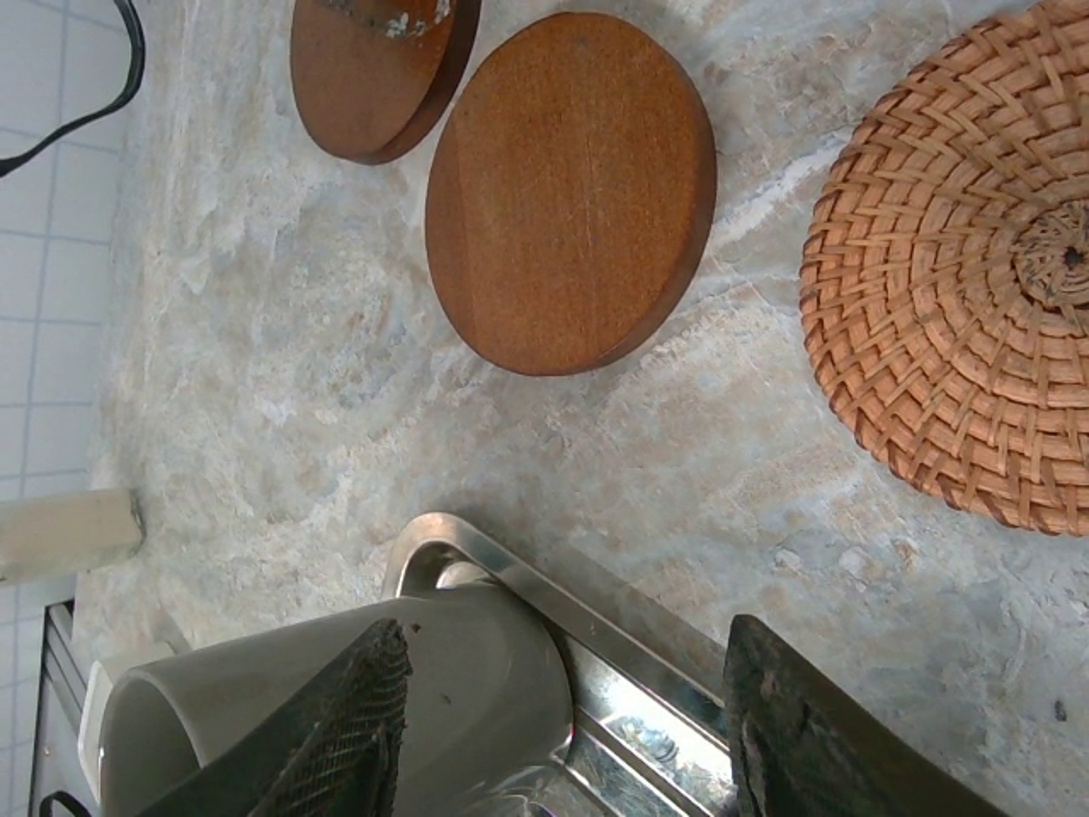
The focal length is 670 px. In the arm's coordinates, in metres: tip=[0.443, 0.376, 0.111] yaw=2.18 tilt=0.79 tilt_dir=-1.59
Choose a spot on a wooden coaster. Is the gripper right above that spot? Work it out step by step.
Wooden coaster: at (570, 188)
Where the gripper would land: (806, 536)
Error right in the image ≈ -0.065 m
Error up in the image ≈ 0.099 m
Image right, in the arm's axes = (cos(yaw), sin(yaw)) = (cos(2.18), sin(2.18)) = (-0.572, 0.820)
Image up, in the arm's axes = (-sin(yaw), cos(yaw)) = (-0.820, -0.572)
Move = error right · image right + error up · image up = -0.065 · (-0.572, 0.820) + 0.099 · (-0.820, -0.572) = (-0.044, -0.110) m
Target = tip + move = (0.443, 0.376) + (-0.044, -0.110) = (0.399, 0.266) m
Distance to move = √((-0.044)² + (-0.110)²) = 0.118 m
Lined up (within 0.02 m)? 0.118 ≥ 0.02, so no
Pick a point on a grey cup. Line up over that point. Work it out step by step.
Grey cup: at (487, 681)
Where the gripper would land: (806, 536)
Error right in the image ≈ -0.081 m
Error up in the image ≈ -0.047 m
Image right, in the arm's axes = (cos(yaw), sin(yaw)) = (cos(2.18), sin(2.18)) = (-0.572, 0.820)
Image up, in the arm's axes = (-sin(yaw), cos(yaw)) = (-0.820, -0.572)
Move = error right · image right + error up · image up = -0.081 · (-0.572, 0.820) + (-0.047) · (-0.820, -0.572) = (0.085, -0.040) m
Target = tip + move = (0.443, 0.376) + (0.085, -0.040) = (0.528, 0.336) m
Distance to move = √(0.085² + (-0.040)²) = 0.094 m
Lined up to begin with (within 0.02 m)? 0.094 ≥ 0.02, so no
